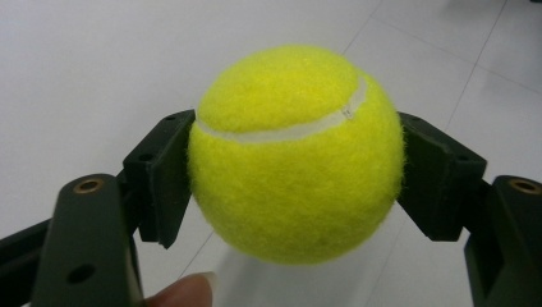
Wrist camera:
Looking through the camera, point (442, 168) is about 79 millimeters away.
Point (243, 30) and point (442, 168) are 194 millimeters apart.
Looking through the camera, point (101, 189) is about 72 millimeters away.
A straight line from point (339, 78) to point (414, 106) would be 151 millimeters long.
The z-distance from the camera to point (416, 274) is 155 millimeters.
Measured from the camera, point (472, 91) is 209 millimeters away.
